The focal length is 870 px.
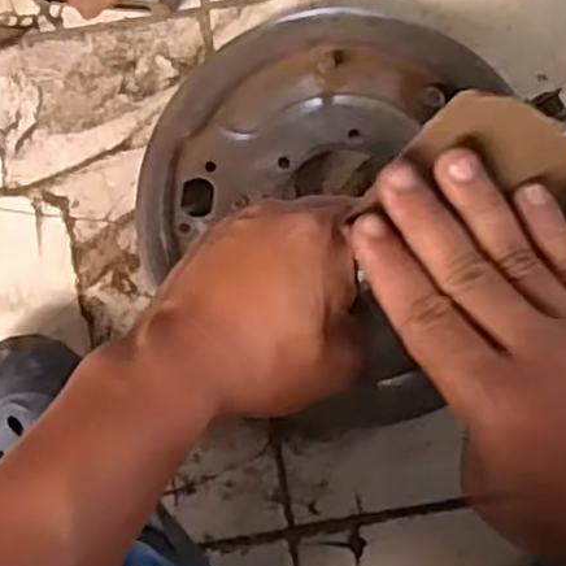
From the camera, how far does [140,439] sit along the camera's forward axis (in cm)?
29.9

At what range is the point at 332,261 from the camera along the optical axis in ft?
1.118

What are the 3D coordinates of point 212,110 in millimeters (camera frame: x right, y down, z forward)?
(-53, -130, 638)

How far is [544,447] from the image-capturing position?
30.1cm

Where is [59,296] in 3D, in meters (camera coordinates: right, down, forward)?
(-0.171, 0.009, 0.661)

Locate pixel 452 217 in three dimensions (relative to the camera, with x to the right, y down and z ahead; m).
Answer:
(0.063, -0.026, 0.330)

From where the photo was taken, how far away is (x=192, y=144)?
0.644 metres

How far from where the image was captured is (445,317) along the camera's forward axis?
31.9 centimetres

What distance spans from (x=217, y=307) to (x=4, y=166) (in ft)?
1.308

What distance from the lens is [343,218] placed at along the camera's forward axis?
0.343 m

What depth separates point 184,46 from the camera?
2.205 feet

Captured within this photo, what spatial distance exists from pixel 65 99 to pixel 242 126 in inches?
5.76

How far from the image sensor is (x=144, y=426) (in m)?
0.301

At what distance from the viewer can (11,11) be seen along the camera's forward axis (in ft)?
2.184
